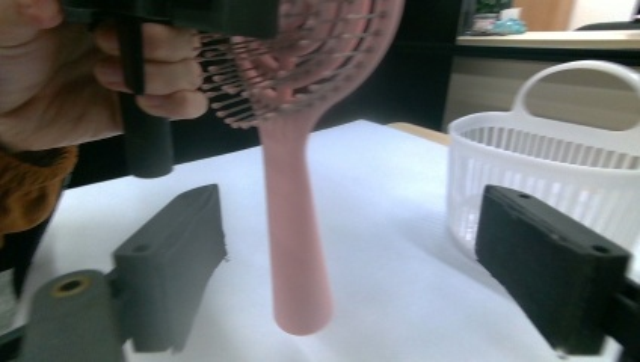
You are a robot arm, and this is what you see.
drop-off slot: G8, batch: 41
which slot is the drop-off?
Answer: the drop-off slot is G8.
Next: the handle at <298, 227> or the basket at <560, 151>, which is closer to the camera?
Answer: the handle
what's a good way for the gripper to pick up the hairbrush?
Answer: close the jaws gently around the smooth handle and keep clear of the bristles.
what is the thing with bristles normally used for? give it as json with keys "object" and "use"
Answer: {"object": "hairbrush", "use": "brushing and detangling hair"}
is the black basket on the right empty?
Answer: the basket is white, not black
